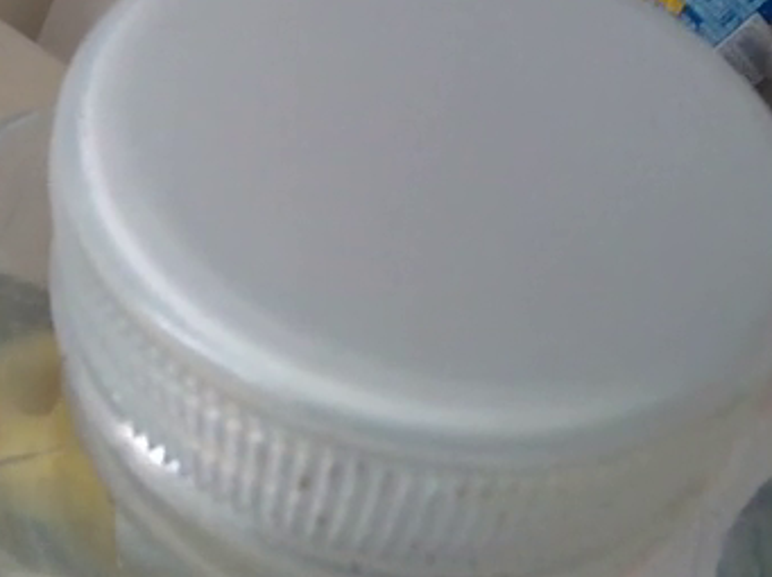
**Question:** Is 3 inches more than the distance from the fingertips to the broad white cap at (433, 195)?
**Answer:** Yes.

